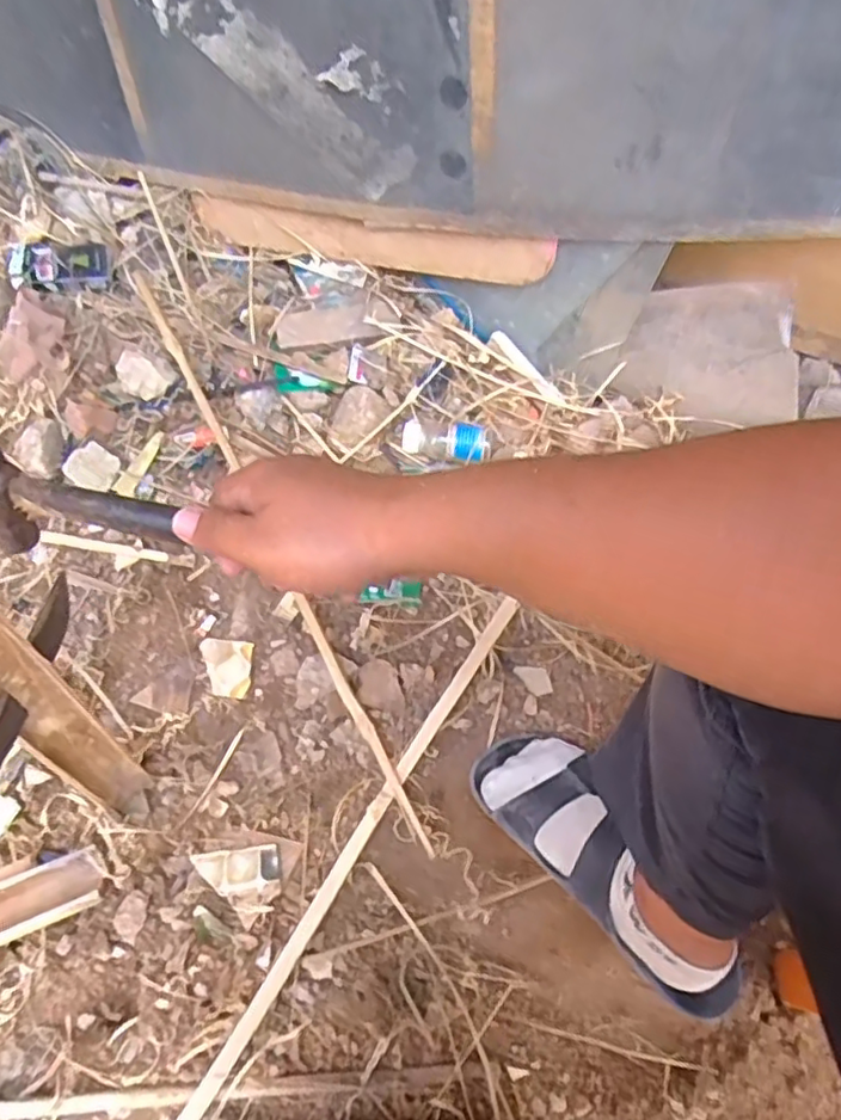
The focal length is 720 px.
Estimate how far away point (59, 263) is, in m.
0.81
